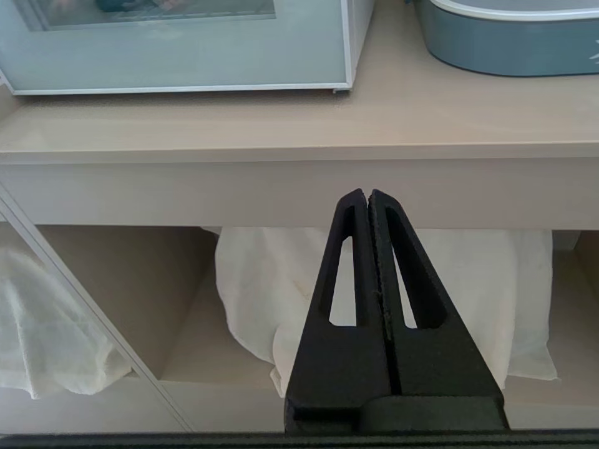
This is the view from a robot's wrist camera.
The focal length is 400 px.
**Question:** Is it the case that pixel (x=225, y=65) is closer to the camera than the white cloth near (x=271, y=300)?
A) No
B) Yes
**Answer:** B) Yes

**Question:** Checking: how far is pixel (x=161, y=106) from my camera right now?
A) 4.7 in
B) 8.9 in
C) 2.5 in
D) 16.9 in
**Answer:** D) 16.9 in

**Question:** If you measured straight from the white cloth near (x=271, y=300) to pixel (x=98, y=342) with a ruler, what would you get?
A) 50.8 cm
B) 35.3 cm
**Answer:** B) 35.3 cm

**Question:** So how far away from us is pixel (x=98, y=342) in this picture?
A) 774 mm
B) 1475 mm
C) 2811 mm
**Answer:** A) 774 mm

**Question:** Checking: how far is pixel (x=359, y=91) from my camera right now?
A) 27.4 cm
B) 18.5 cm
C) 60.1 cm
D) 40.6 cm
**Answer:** D) 40.6 cm

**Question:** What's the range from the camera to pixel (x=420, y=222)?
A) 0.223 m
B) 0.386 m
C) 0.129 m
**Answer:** B) 0.386 m

